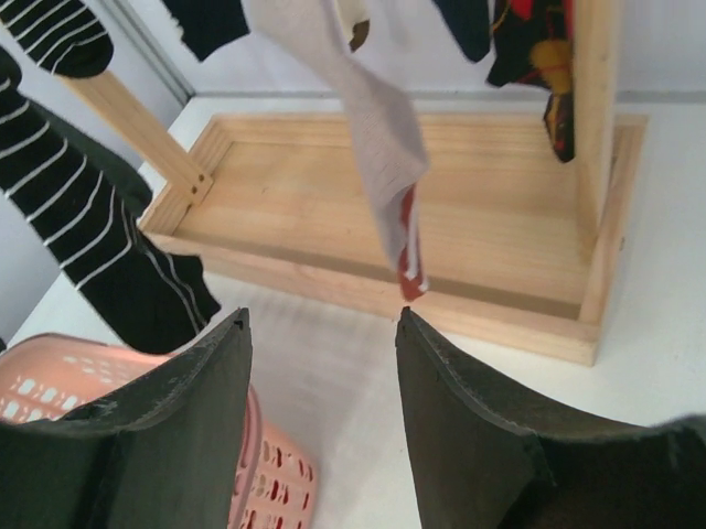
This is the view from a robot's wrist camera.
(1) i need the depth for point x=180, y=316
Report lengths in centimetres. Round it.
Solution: 23
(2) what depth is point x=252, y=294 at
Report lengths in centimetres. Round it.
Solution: 57
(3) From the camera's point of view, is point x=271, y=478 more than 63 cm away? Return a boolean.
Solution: False
